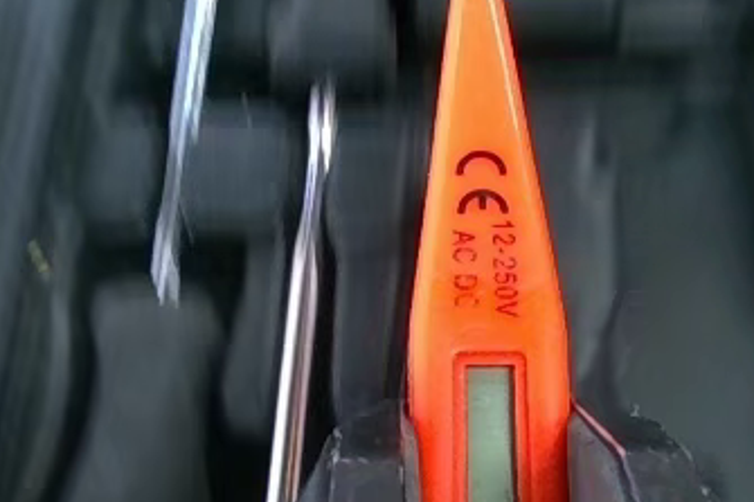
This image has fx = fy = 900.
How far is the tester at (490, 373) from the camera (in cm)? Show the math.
True size: about 1.7 cm
Edges: (410, 376), (567, 371)
Apparent size = sqrt((567 - 410)^2 + (376 - 371)^2) = 157 px
Depth = focal length * true size / apparent size = 900 * 1.7 / 157 = 9.7 cm
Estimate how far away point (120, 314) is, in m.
0.132
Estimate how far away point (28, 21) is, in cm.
14.7
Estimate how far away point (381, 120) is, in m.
0.141
